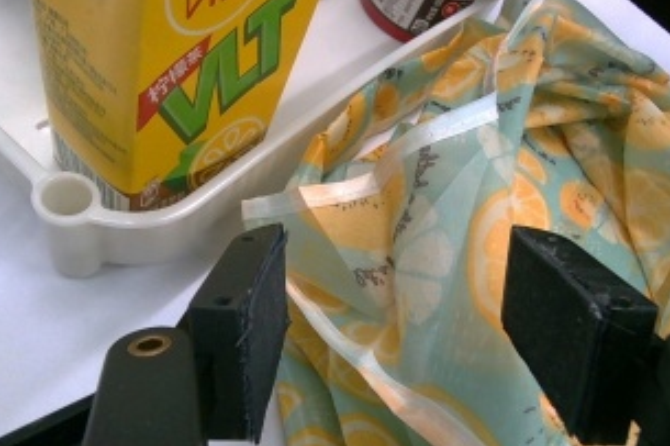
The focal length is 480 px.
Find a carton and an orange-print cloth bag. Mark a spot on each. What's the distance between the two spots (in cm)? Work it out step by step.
Carton: at (170, 62), depth ≈ 11.6 cm
Orange-print cloth bag: at (552, 139), depth ≈ 30.1 cm
Offset in the image plane ≈ 17.4 cm
Depth offset = 30.1 − 11.6 = 18.5 cm
Total distance = √(offset in the image plane² + depth offset²) = √(17.4² + 18.5²) = 25.4 cm
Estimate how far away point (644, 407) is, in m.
0.072
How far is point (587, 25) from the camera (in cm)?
25.5
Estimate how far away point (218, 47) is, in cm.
12.6
